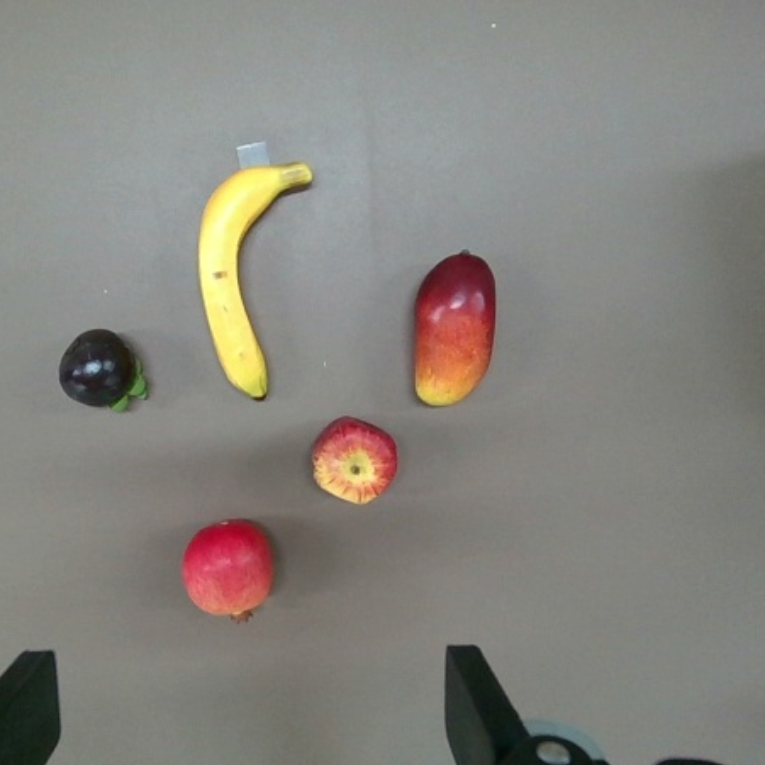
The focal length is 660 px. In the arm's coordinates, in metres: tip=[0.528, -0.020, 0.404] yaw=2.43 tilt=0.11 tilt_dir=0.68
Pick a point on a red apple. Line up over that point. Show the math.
Red apple: pixel (353, 453)
Going straight down, the gripper lands at: (294, 393)
Gap right in the image ≈ 0.048 m
Gap up in the image ≈ -0.038 m
Image right, in the arm's axes = (cos(yaw), sin(yaw)) = (cos(2.43), sin(2.43)) = (-0.757, 0.653)
Image up, in the arm's axes = (-sin(yaw), cos(yaw)) = (-0.653, -0.757)
Move = gap right × image right + gap up × image up = 0.048 × (-0.757, 0.653) + (-0.038) × (-0.653, -0.757) = (-0.012, 0.060) m
Target = tip + move = (0.528, -0.020) + (-0.012, 0.060) = (0.516, 0.040) m
Distance to move = √((-0.012)² + 0.060²) = 0.061 m
Lined up before the move (within 0.02 m)? 0.061 ≥ 0.02, so no
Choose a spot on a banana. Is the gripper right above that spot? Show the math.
Banana: pixel (245, 195)
Going straight down, the gripper lands at: (294, 393)
Gap right in the image ≈ -0.034 m
Gap up in the image ≈ 0.161 m
Image right, in the arm's axes = (cos(yaw), sin(yaw)) = (cos(2.43), sin(2.43)) = (-0.757, 0.653)
Image up, in the arm's axes = (-sin(yaw), cos(yaw)) = (-0.653, -0.757)
Move = gap right × image right + gap up × image up = -0.034 × (-0.757, 0.653) + 0.161 × (-0.653, -0.757) = (-0.079, -0.144) m
Target = tip + move = (0.528, -0.020) + (-0.079, -0.144) = (0.449, -0.164) m
Distance to move = √((-0.079)² + (-0.144)²) = 0.164 m
Lined up (within 0.02 m)? 0.164 ≥ 0.02, so no
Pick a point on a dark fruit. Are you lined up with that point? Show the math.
Dark fruit: pixel (97, 368)
Going straight down, the gripper lands at: (294, 393)
Gap right in the image ≈ -0.151 m
Gap up in the image ≈ 0.031 m
Image right, in the arm's axes = (cos(yaw), sin(yaw)) = (cos(2.43), sin(2.43)) = (-0.757, 0.653)
Image up, in the arm's axes = (-sin(yaw), cos(yaw)) = (-0.653, -0.757)
Move = gap right × image right + gap up × image up = -0.151 × (-0.757, 0.653) + 0.031 × (-0.653, -0.757) = (0.094, -0.122) m
Target = tip + move = (0.528, -0.020) + (0.094, -0.122) = (0.622, -0.142) m
Distance to move = √(0.094² + (-0.122)²) = 0.154 m
Lined up (within 0.02 m)? 0.154 ≥ 0.02, so no
